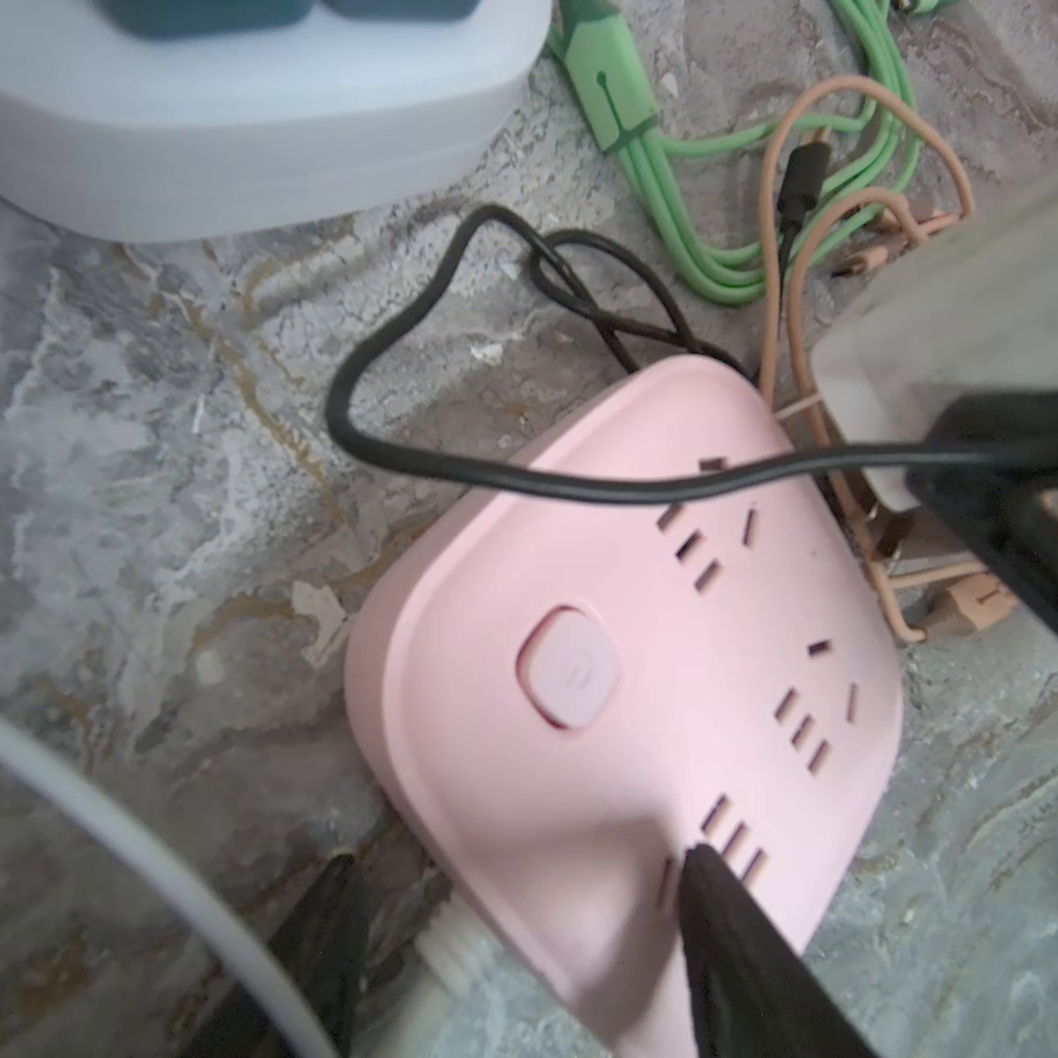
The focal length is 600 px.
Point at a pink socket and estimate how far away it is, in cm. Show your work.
Location: (679, 659)
Endpoints: (456, 504), (832, 895)
Size in pixels = √((832 − 456)² + (895 − 504)²) = 542 px
Real size ≈ 9.7 cm
Depth = focal length × real size ÷ size in pixels = 600 × 9.7 ÷ 542 = 10.7 cm
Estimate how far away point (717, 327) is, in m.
0.157
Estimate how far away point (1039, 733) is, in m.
0.213
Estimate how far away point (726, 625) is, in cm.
10.7
